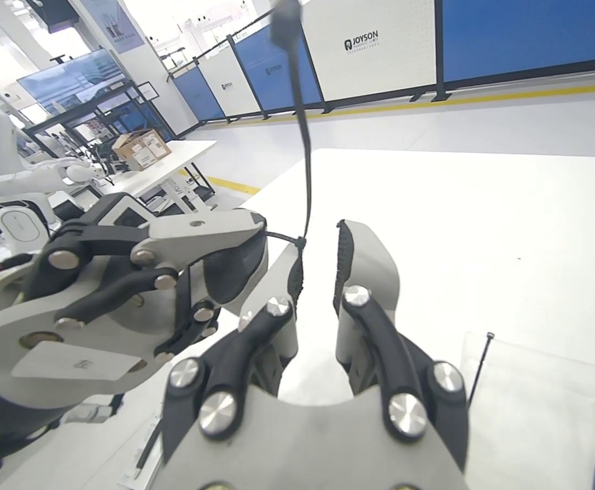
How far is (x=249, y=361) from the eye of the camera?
0.072 metres

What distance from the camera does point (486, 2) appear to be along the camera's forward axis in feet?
4.880

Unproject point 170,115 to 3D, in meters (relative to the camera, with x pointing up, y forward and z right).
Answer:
(2.019, 4.062, -1.928)

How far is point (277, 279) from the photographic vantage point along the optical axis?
0.101m

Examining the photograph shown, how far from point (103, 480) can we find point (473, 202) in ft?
2.065

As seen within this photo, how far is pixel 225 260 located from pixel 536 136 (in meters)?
1.918

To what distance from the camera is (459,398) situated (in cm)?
5.9

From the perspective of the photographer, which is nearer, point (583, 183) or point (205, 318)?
point (205, 318)

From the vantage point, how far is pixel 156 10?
160.65 inches

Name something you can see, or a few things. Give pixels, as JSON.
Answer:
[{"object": "black zip tie", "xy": [308, 153]}, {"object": "clear tray", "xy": [547, 373]}]

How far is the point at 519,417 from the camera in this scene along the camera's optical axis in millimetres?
174

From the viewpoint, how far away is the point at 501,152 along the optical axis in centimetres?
129.9

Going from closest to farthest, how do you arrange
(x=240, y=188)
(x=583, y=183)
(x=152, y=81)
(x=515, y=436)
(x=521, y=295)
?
1. (x=515, y=436)
2. (x=521, y=295)
3. (x=583, y=183)
4. (x=240, y=188)
5. (x=152, y=81)

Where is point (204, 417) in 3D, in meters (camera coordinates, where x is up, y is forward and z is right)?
(-0.039, 0.058, -0.020)

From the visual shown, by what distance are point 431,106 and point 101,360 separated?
8.266ft

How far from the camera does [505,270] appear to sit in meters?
0.256

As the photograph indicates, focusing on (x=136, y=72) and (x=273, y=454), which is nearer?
(x=273, y=454)

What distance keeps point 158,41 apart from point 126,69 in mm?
1221
